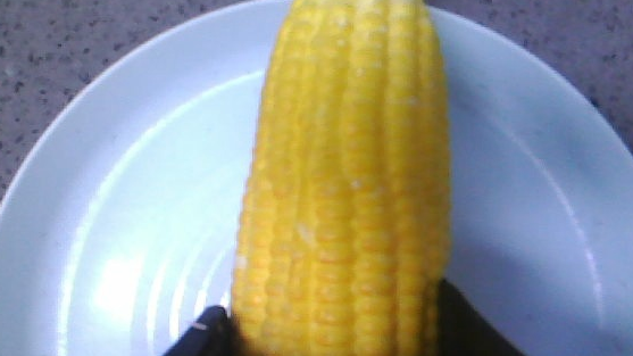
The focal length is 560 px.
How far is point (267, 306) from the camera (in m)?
0.104
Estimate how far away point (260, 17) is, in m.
0.153
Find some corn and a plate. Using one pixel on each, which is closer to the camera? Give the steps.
Corn: at (348, 240), depth ≈ 10.3 cm
Plate: at (102, 272), depth ≈ 16.5 cm
Depths: 10.3 < 16.5
Closer: corn
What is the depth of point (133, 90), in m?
0.158
